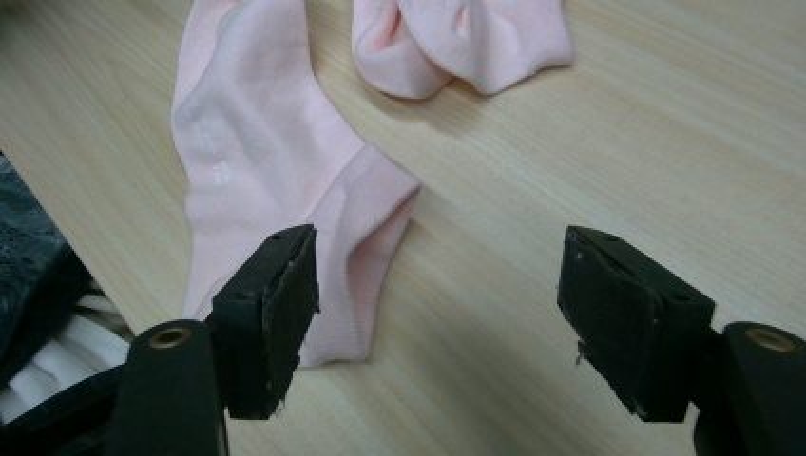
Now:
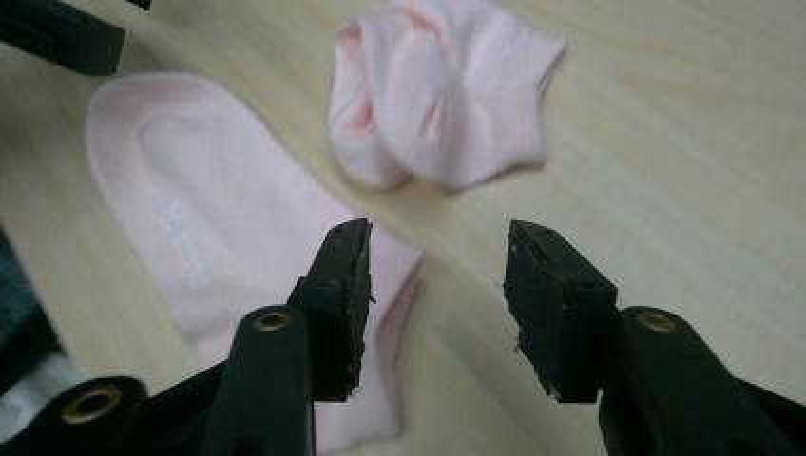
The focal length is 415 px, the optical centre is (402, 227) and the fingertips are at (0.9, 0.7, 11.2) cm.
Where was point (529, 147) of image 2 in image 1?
[557, 46]
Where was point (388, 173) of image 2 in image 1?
[422, 82]
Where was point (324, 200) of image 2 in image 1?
[343, 133]
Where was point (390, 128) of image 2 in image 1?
[423, 26]
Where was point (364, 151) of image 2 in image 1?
[394, 61]
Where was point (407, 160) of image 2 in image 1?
[443, 57]
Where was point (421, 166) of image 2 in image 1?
[455, 63]
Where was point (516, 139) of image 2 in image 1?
[543, 40]
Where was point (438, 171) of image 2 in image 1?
[471, 71]
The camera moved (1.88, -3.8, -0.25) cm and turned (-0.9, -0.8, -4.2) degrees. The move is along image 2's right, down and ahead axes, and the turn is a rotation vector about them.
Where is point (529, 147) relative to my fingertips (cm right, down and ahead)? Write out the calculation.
Same point in image 1: (557, 46)
Lens distortion: small
Corrected for the turn = (557, 46) rotated by (0.9, 0.8, 4.2) degrees = (578, 49)
Disparity in y = 49 − 147 = -98 px
Pixels from centre = 49 − 227 = -178 px
Depth = (focal length × move down − pixels from centre × move ahead) ÷ disparity = (415 × (-3.8) − (-178) × (-0.25)) ÷ (-98) = (-1577 − 44.5) ÷ (-98) = -1621.5 ÷ (-98) = 16.5 cm
Right of the camera = (x − centre x) × depth ÷ focal length = (529 − 402) × 16.5 ÷ 415 = 5.0 cm
Down from the camera = (y − centre y) × depth ÷ focal length = (147 − 227) × 16.5 ÷ 415 = -3.2 cm
Offset = (right, down, depth) − fingertips = (5.0, -3.2, 16.5) − (0.9, 0.7, 11.2) = (4.1, -3.9, 5.3) cm
Between the fingers? no
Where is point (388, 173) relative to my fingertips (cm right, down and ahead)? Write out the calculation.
Same point in image 1: (422, 82)
Lens distortion: small
Corrected for the turn = (422, 82) rotated by (0.9, 0.8, 4.2) degrees = (439, 77)
Disparity in y = 77 − 173 = -96 px
Pixels from centre = 77 − 227 = -150 px
Depth = (focal length × move down − pixels from centre × move ahead) ÷ disparity = (415 × (-3.8) − (-150) × (-0.25)) ÷ (-96) = (-1577 − 37.5) ÷ (-96) = -1614.5 ÷ (-96) = 16.8 cm
Right of the camera = (x − centre x) × depth ÷ focal length = (388 − 402) × 16.8 ÷ 415 = -0.6 cm
Down from the camera = (y − centre y) × depth ÷ focal length = (173 − 227) × 16.8 ÷ 415 = -2.2 cm
Offset = (right, down, depth) − fingertips = (-0.6, -2.2, 16.8) − (0.9, 0.7, 11.2) = (-1.5, -2.9, 5.6) cm
Between the fingers? no
